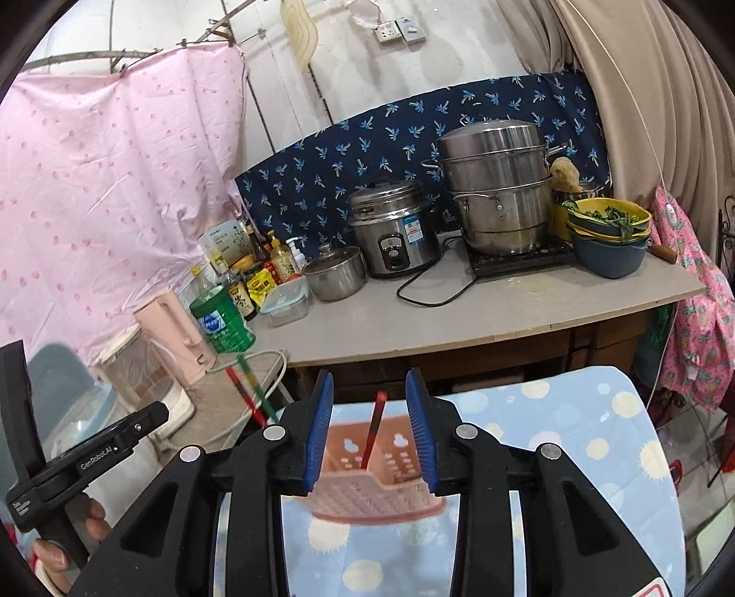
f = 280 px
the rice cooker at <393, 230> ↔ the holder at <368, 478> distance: 64.8 centimeters
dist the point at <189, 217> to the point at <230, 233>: 20.8 centimeters
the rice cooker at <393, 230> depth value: 75.7 centimeters
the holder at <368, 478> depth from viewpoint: 22.9 centimeters
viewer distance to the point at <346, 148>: 90.6 centimeters
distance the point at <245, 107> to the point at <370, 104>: 57.5 centimeters
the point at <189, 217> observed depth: 85.7 centimeters
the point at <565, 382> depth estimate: 37.2 centimeters
